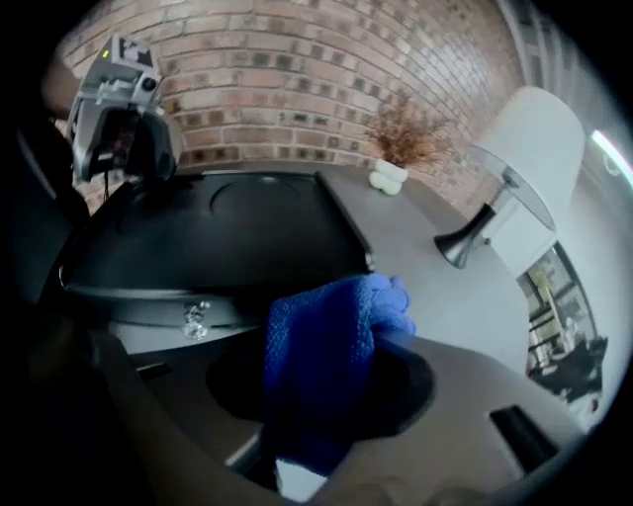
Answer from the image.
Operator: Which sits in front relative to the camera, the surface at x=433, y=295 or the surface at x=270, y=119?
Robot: The surface at x=433, y=295 is in front.
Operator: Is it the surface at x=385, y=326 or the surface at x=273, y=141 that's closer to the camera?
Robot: It's the surface at x=385, y=326.
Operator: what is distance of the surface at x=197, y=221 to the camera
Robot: Looks like 94 mm.
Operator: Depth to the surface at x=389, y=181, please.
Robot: Somewhere near 364 mm.
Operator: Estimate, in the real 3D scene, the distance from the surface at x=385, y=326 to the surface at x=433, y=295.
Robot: Roughly 169 mm.
